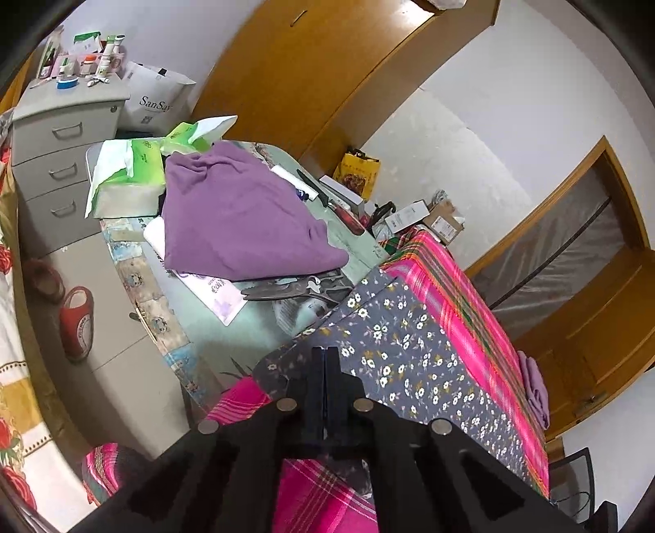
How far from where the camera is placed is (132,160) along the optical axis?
0.695 ft

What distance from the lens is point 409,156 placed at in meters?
1.217

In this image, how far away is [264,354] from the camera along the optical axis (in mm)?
270

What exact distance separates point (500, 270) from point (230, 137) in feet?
6.010

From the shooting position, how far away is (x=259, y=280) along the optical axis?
1.056 ft

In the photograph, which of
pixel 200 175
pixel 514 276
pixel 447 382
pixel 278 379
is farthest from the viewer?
pixel 514 276

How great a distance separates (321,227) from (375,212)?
3.506ft

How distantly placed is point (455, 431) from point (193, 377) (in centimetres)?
22.0

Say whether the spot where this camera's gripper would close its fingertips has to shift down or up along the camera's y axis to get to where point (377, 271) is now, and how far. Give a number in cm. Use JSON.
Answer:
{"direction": "up", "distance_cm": 5.0}

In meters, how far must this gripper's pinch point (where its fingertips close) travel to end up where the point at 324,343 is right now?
0.019

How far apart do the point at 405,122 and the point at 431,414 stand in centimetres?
146.3

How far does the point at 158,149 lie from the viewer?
0.876ft

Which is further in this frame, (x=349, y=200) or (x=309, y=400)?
(x=349, y=200)

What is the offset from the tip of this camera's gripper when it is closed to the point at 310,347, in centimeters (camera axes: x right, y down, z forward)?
(-0.8, 0.0, 1.5)

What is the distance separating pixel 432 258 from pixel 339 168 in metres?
0.989

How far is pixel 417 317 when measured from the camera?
218 mm

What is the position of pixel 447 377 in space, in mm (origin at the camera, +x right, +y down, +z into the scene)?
(117, 85, 207)

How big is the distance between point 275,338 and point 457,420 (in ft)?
0.725

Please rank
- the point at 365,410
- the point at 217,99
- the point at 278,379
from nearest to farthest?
1. the point at 365,410
2. the point at 278,379
3. the point at 217,99

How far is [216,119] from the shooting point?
0.321m

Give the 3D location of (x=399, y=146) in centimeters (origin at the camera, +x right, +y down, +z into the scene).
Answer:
(42.6, -79.7, 121.9)

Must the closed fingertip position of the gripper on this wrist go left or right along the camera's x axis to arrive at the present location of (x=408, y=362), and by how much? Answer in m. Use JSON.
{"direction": "right", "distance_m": 0.068}

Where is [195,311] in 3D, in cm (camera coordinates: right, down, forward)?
(-13.8, 2.6, 24.2)

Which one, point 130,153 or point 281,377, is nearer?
point 281,377

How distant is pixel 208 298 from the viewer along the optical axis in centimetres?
25.4

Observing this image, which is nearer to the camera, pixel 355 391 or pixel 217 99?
pixel 355 391

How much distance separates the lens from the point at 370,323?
178 mm
